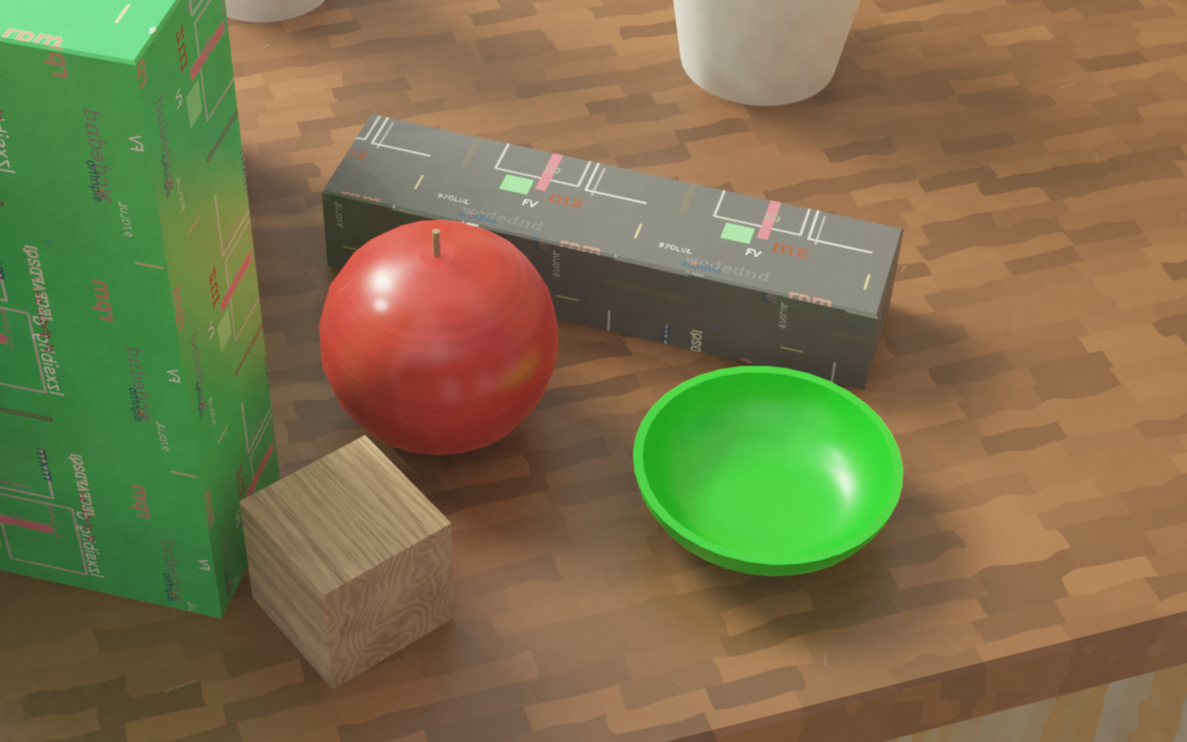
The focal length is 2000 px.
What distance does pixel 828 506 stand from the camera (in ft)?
2.205

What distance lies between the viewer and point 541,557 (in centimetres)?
65.7

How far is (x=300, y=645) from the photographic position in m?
0.623

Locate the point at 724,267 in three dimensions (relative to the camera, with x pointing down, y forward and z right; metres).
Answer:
(-0.037, 0.706, 0.046)

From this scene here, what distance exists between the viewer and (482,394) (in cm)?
64.6

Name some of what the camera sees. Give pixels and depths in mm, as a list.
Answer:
- block (349, 560): 594 mm

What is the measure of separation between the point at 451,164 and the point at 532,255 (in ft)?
0.170

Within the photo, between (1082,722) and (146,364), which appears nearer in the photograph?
(146,364)

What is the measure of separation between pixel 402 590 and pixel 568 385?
0.131 metres

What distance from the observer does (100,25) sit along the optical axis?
493 millimetres

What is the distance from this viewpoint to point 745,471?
2.239 ft

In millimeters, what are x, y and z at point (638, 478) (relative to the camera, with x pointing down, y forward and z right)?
(35, 650, 15)

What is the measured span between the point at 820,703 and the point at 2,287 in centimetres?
27.4

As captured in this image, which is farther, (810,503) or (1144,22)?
(1144,22)

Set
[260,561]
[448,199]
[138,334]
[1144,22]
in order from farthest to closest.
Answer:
[1144,22] → [448,199] → [260,561] → [138,334]

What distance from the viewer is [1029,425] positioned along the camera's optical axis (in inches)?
27.88

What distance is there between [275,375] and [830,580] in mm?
211

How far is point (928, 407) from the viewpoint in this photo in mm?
713
